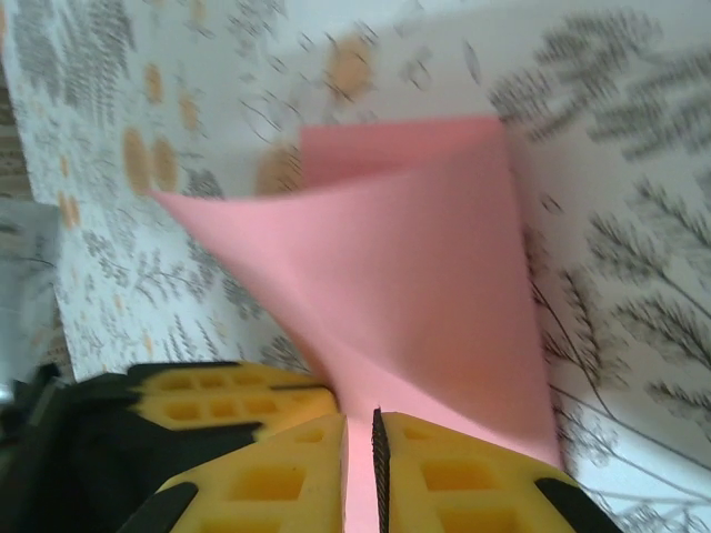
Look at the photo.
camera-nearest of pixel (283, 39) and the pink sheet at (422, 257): pink sheet at (422, 257)
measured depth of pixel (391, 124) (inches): 5
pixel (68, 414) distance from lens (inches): 5
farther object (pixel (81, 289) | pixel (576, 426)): pixel (81, 289)
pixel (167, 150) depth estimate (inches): 9
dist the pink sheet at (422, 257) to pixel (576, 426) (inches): 2
